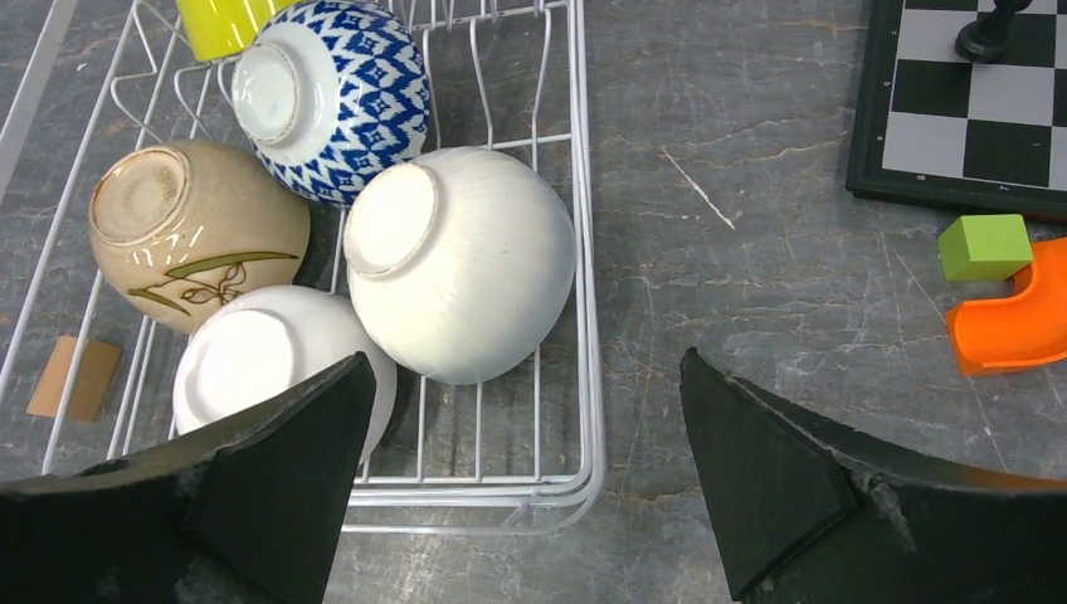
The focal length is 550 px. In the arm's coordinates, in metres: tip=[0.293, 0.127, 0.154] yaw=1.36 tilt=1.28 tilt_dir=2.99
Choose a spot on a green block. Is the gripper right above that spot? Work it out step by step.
Green block: pixel (987, 252)
Going straight down, the gripper lands at: (583, 440)
Error right in the image ≈ 0.191 m
Error up in the image ≈ 0.076 m
Image right, in the arm's axes = (cos(yaw), sin(yaw)) = (cos(1.36), sin(1.36)) = (0.209, 0.978)
Image up, in the arm's axes = (-sin(yaw), cos(yaw)) = (-0.978, 0.209)
Move = error right × image right + error up × image up = 0.191 × (0.209, 0.978) + 0.076 × (-0.978, 0.209) = (-0.034, 0.203) m
New position = tip + move = (0.293, 0.127) + (-0.034, 0.203) = (0.259, 0.330) m
Length of the move = √((-0.034)² + 0.203²) = 0.206 m
Lined up (within 0.02 m)? 0.206 ≥ 0.02, so no
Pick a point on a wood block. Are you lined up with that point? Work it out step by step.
Wood block: pixel (101, 355)
Going straight down, the gripper lands at: (583, 440)
Error right in the image ≈ -0.306 m
Error up in the image ≈ 0.059 m
Image right, in the arm's axes = (cos(yaw), sin(yaw)) = (cos(1.36), sin(1.36)) = (0.209, 0.978)
Image up, in the arm's axes = (-sin(yaw), cos(yaw)) = (-0.978, 0.209)
Move = error right × image right + error up × image up = -0.306 × (0.209, 0.978) + 0.059 × (-0.978, 0.209) = (-0.122, -0.287) m
New position = tip + move = (0.293, 0.127) + (-0.122, -0.287) = (0.171, -0.160) m
Length of the move = √((-0.122)² + (-0.287)²) = 0.312 m
Lined up (within 0.02 m)? 0.312 ≥ 0.02, so no
